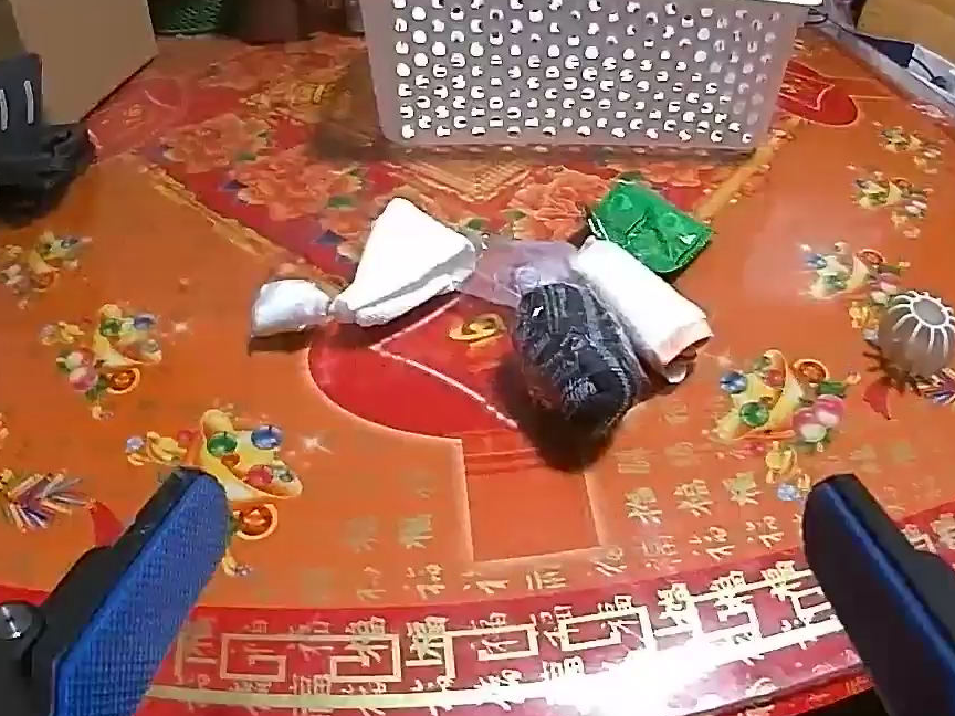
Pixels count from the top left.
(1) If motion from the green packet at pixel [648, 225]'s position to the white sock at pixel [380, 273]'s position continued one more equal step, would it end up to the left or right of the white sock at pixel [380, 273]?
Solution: left
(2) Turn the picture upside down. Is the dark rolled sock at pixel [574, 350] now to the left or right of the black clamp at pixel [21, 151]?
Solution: left
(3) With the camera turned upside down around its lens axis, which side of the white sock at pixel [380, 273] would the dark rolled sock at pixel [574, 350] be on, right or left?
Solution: left
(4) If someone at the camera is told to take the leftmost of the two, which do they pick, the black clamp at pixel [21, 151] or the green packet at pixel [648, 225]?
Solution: the black clamp
